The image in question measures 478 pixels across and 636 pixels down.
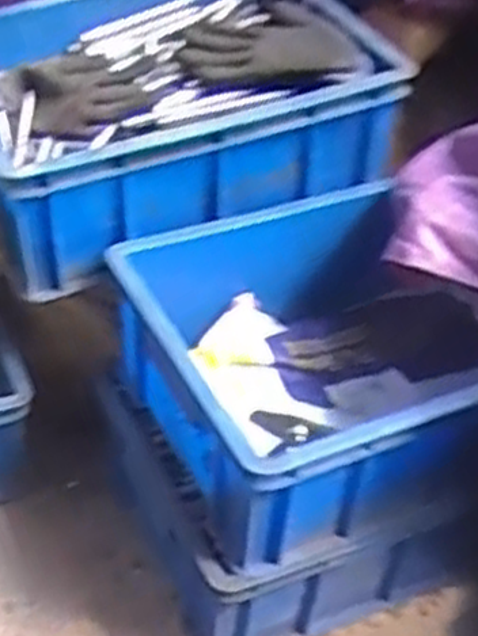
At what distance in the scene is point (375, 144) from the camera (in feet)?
3.264

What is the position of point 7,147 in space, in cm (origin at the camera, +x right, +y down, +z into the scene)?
(-21.4, -15.7, 94.3)

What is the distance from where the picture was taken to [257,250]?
3.184 ft

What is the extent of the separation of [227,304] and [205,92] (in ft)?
0.671

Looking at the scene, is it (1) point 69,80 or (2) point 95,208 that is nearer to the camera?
(2) point 95,208

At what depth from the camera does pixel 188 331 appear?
0.984 metres

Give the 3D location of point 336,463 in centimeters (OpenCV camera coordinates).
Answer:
(7.2, 10.9, 75.1)

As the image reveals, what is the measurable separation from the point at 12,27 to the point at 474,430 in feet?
1.978

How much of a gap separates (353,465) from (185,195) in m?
0.299

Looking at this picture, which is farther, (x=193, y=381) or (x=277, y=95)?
(x=277, y=95)

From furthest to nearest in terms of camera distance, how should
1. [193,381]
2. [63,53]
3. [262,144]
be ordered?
[63,53] → [262,144] → [193,381]

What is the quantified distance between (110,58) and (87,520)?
46.3 centimetres

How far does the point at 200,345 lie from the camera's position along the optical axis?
984 mm

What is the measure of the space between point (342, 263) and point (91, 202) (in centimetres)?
26.1

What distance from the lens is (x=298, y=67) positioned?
3.259 feet

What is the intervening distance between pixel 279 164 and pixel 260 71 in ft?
0.366

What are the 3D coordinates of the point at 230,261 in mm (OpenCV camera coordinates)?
(-9, -53, 965)

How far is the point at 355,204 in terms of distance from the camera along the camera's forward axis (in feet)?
3.237

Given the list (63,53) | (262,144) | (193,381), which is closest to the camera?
(193,381)

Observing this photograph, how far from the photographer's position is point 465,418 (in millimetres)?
800

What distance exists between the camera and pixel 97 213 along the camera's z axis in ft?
2.905

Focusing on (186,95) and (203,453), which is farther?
(186,95)

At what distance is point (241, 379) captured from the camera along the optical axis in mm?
948
